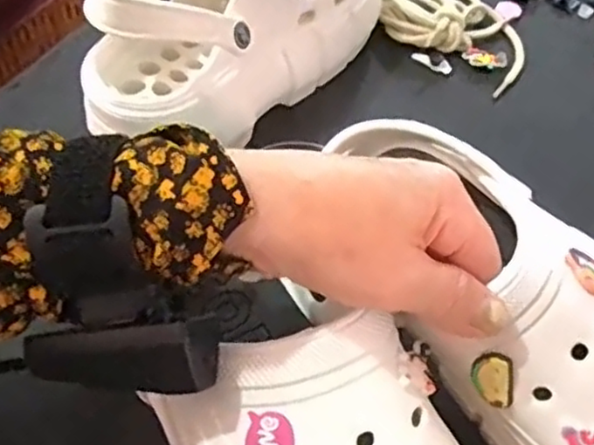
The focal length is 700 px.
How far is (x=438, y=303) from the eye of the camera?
258 mm

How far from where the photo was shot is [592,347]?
0.923 ft

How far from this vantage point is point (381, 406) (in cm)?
27.0

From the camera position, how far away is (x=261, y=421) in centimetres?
27.3

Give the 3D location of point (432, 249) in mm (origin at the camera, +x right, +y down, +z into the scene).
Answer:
(53, 10, 263)

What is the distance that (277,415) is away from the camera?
0.893 ft

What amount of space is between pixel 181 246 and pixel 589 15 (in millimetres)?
501

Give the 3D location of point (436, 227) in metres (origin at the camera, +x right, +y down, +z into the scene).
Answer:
(0.053, 0.002, 0.257)

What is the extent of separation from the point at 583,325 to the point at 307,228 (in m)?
0.131

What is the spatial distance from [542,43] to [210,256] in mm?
436

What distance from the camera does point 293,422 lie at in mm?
271

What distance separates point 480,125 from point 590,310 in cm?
25.7

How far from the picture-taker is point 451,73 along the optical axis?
0.540m

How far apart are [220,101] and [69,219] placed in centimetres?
21.1

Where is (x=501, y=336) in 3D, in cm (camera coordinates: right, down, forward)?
(8.5, 4.7, 28.1)

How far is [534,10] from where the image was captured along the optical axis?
1.946ft

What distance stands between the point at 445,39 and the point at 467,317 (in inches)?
13.22

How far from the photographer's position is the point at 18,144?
251 millimetres
